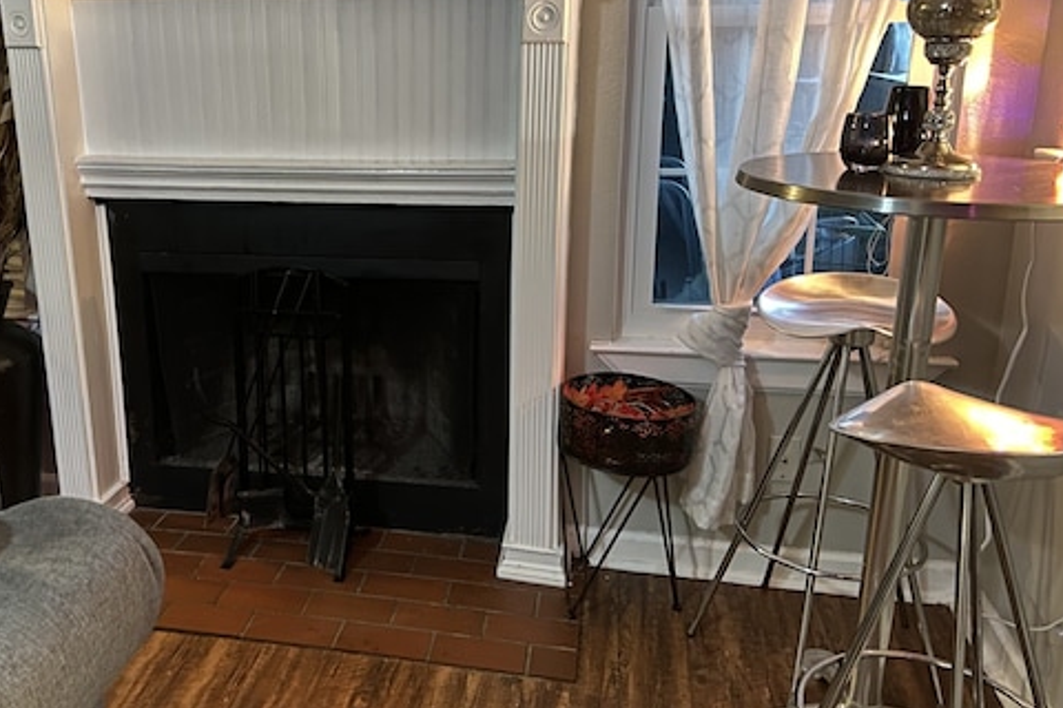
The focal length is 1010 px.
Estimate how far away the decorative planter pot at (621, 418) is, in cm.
231.4
